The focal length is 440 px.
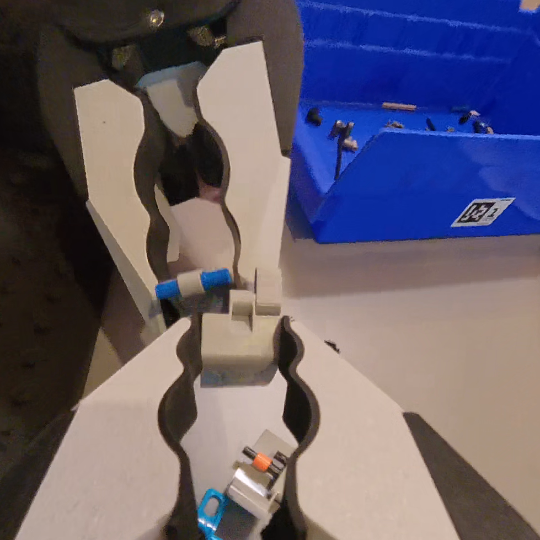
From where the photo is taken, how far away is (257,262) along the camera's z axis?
6.15 inches

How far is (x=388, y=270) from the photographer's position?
1.185 ft

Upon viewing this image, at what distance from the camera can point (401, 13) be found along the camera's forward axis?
0.465 meters

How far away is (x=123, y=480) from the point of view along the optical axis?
69 millimetres

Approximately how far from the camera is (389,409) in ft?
0.301

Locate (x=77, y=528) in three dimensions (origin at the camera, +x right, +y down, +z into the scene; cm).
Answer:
(-3.0, 4.0, 6.0)

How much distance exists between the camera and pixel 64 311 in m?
0.243

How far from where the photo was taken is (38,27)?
0.288m

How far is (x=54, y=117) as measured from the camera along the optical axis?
17.2 centimetres

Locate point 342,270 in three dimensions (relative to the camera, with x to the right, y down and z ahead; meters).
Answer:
(0.054, 0.006, 0.350)

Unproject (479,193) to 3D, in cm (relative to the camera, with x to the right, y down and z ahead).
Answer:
(15.3, -4.8, 36.0)

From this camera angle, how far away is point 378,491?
70mm
